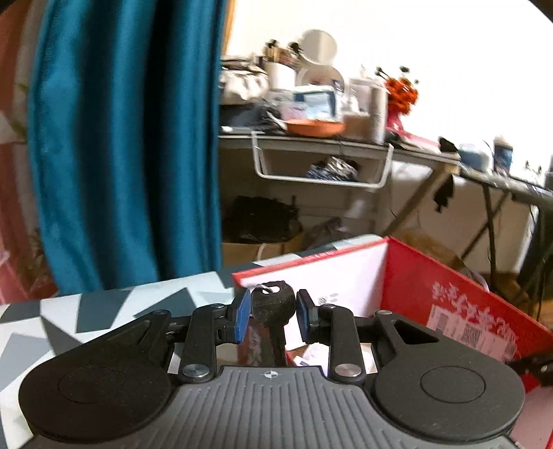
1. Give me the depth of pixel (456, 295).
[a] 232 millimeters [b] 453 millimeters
[a]
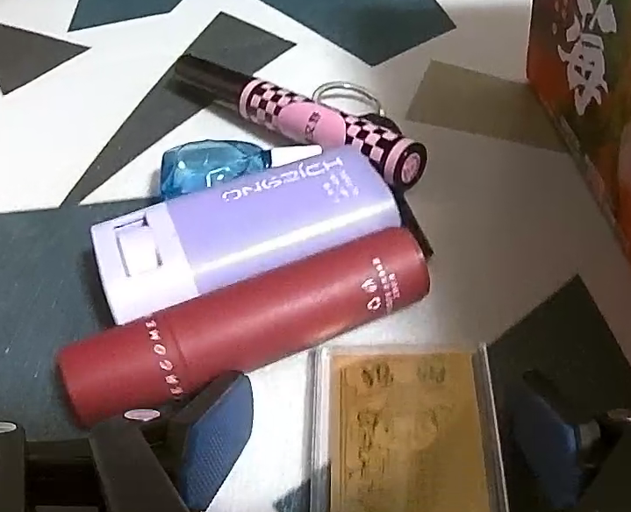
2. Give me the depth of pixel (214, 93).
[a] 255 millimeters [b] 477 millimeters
[a]
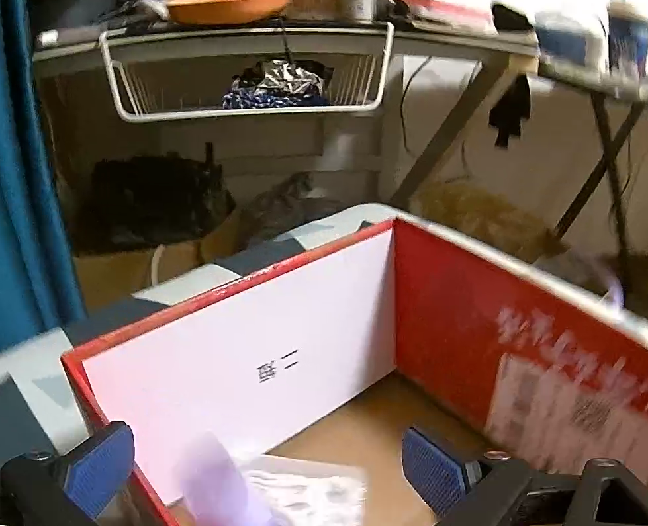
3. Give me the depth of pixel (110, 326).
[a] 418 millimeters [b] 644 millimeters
[a]
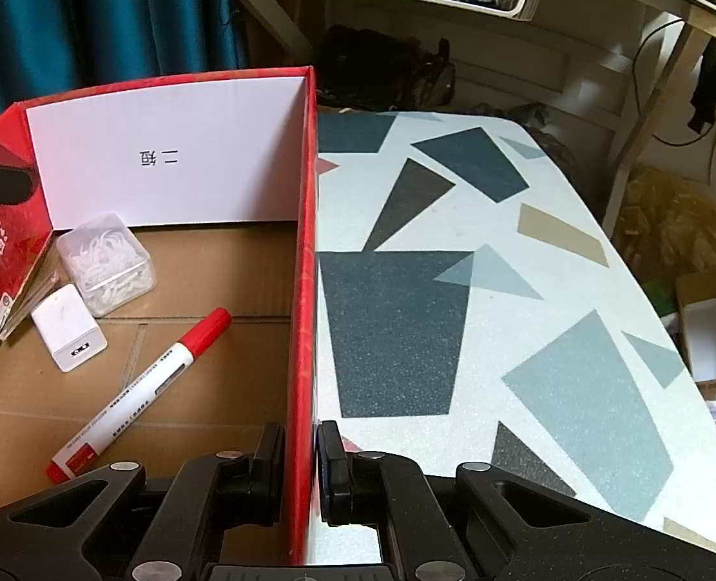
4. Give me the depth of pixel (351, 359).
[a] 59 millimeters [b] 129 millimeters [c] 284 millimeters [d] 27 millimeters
[c]
